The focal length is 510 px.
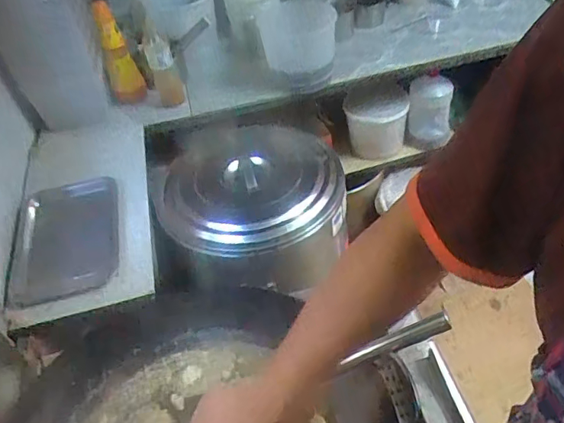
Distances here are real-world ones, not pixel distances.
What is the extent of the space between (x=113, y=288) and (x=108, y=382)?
0.308 metres

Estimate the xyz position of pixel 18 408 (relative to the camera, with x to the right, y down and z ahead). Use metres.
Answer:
(-0.358, 0.269, 0.727)

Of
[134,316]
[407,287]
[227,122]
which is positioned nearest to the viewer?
[407,287]

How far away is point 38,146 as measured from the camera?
1.431 metres

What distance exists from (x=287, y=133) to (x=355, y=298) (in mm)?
1110

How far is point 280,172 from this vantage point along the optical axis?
3.971 feet

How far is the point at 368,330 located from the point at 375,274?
0.203ft

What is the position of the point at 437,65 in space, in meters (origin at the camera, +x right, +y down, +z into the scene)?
(0.486, -0.456, 1.568)

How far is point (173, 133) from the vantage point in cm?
148.9

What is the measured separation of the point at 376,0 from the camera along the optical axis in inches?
65.89

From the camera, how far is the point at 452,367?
0.726 meters

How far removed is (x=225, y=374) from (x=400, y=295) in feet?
1.303

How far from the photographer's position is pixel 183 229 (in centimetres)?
109.8

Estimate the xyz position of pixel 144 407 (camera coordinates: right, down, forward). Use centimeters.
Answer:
(-19.6, 28.1, 75.1)

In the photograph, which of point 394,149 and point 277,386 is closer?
point 277,386

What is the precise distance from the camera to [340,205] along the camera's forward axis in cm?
114.3

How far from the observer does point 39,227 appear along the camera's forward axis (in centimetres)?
123.8

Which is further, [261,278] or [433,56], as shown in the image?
[433,56]

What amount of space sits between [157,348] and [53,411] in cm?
15.8

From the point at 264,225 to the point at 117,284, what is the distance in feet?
1.042

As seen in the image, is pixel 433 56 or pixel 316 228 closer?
pixel 316 228

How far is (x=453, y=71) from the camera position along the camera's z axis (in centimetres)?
156.9

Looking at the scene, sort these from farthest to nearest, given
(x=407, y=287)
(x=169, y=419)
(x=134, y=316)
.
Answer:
(x=134, y=316) → (x=169, y=419) → (x=407, y=287)
